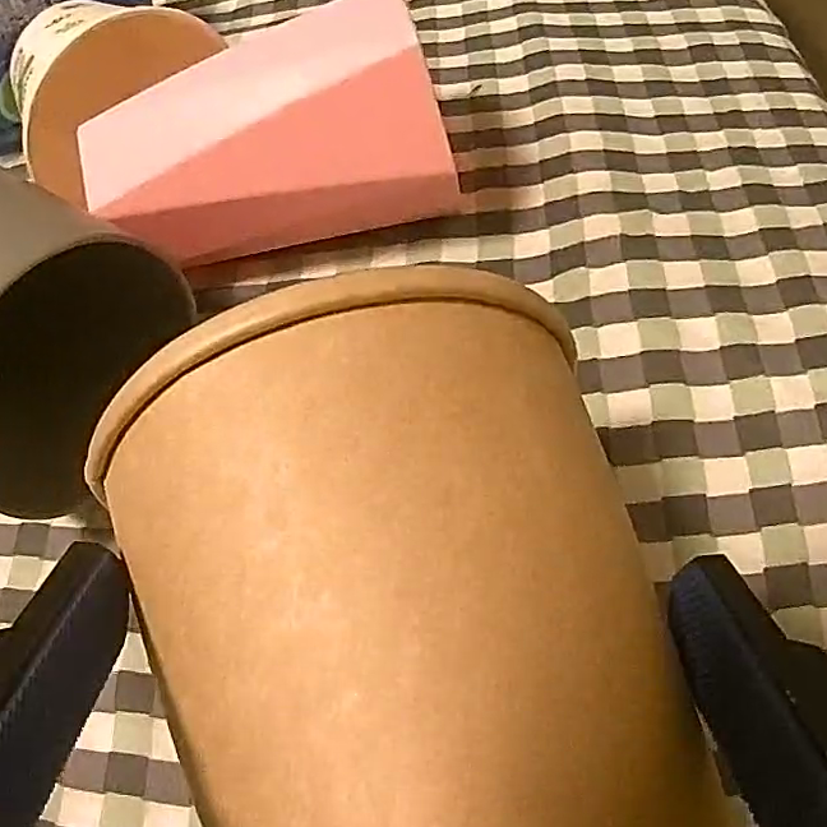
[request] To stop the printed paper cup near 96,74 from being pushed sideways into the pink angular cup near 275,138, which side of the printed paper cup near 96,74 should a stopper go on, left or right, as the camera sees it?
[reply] right
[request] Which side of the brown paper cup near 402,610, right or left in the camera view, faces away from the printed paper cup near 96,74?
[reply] right
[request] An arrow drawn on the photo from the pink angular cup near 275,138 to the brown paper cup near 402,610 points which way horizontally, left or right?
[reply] right
